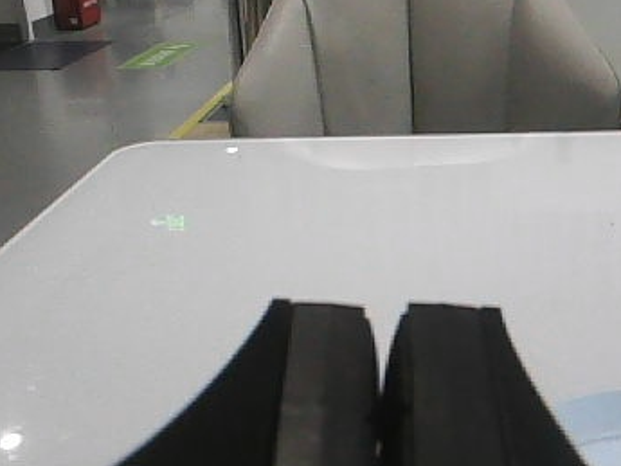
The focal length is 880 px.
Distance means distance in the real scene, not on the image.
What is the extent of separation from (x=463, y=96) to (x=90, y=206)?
0.57 metres

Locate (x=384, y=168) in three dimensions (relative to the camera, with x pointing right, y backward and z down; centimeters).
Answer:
(6.9, -82.4, -6.1)

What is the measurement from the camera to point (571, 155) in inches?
32.22

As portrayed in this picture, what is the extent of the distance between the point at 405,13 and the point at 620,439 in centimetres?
84.9

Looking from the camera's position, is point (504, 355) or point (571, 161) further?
point (571, 161)

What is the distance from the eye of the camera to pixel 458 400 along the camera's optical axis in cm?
9.4

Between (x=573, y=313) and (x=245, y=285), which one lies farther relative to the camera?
(x=245, y=285)

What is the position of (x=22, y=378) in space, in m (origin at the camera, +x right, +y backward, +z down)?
(-0.162, -0.526, 0.081)

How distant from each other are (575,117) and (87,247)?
639mm

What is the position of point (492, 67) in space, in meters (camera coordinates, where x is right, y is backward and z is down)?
(0.239, -1.136, -0.218)

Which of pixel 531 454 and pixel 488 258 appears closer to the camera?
pixel 531 454

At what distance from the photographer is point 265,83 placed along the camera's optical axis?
1.09 metres

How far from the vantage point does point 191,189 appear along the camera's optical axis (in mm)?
802

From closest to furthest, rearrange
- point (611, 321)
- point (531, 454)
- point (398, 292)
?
point (531, 454)
point (611, 321)
point (398, 292)

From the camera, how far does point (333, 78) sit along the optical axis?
1.15m

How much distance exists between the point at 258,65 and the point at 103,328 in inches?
23.30

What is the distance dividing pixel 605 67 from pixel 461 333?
103.4 cm

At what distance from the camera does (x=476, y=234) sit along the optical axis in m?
0.66

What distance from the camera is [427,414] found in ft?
0.30

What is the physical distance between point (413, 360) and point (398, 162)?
2.441ft

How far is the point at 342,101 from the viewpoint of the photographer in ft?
3.81

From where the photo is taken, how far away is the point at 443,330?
10.9 centimetres

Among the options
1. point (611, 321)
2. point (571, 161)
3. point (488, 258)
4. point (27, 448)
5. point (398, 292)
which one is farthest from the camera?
point (571, 161)
